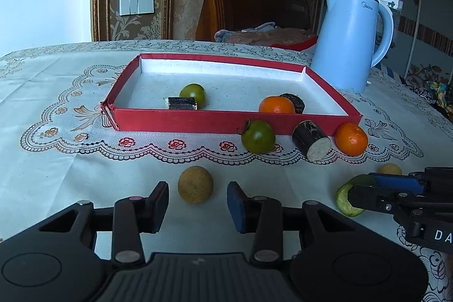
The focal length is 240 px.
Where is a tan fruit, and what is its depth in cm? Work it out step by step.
Location: (196, 184)
Edges: (195, 165), (195, 204)
Apparent size = 204 - 165 = 39 px
Physical size ≈ 3.0 cm
Depth = focal length · physical size / apparent size = 240 · 3.0 / 39 = 18.5 cm
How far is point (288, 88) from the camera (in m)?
0.39
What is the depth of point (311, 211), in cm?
8.7
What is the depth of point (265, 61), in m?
0.41
